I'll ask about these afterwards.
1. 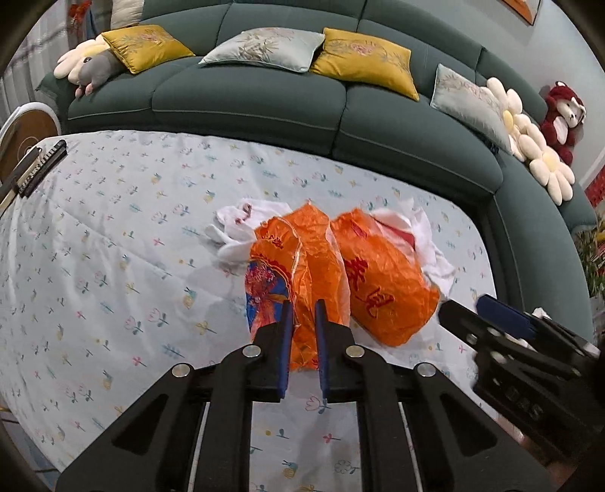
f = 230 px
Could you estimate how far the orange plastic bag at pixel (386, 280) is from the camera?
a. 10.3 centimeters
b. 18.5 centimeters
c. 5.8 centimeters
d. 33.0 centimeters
b.
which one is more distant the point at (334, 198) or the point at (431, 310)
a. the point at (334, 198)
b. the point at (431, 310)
a.
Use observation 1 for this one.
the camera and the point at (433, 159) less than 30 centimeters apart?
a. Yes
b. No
b.
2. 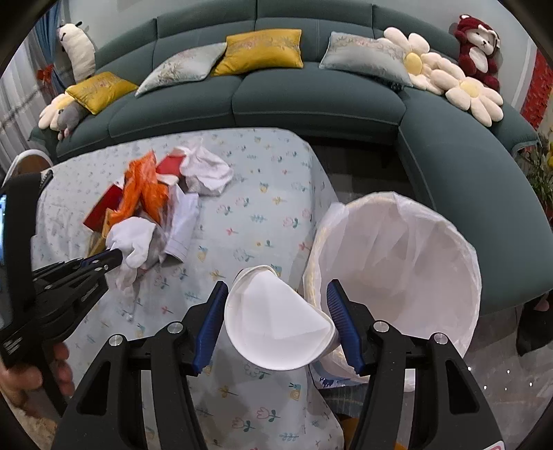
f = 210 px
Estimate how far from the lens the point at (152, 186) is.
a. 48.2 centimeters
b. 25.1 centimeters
b.
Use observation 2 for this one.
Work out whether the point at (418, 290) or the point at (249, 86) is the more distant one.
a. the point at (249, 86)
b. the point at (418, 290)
a.
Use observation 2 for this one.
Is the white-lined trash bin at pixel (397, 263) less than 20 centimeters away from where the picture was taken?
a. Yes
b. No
b.
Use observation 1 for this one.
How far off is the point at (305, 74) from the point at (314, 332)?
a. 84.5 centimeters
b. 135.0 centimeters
a.
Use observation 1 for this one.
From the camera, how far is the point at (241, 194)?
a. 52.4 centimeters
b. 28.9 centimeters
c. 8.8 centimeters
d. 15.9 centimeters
b.
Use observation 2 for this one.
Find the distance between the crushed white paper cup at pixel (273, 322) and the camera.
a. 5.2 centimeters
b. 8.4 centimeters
b.
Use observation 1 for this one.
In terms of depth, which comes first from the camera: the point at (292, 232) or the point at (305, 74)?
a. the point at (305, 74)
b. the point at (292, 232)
b.
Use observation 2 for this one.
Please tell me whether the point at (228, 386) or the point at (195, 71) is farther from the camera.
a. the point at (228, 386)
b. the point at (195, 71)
b.
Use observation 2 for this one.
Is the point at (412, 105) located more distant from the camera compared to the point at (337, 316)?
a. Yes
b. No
a.
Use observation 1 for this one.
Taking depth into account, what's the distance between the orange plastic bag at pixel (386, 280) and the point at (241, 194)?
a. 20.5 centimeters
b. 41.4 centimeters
a.
